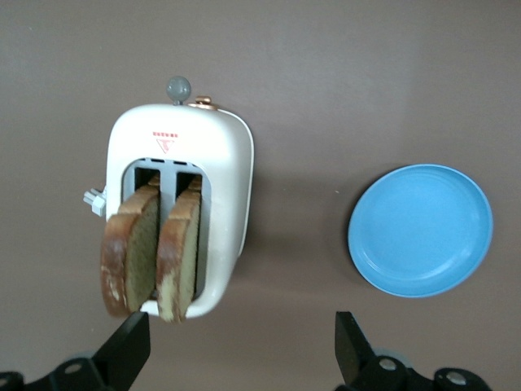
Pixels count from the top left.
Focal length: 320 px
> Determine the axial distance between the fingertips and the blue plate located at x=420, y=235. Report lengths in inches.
11.8 in
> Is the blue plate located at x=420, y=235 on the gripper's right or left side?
right
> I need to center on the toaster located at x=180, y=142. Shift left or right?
left
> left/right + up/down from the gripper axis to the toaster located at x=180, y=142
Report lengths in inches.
left 2.6 in, up 4.1 in
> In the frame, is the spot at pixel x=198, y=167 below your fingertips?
no
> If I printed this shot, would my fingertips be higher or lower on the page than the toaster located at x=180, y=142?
lower
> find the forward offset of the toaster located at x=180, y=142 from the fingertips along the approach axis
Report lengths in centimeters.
13.8 cm
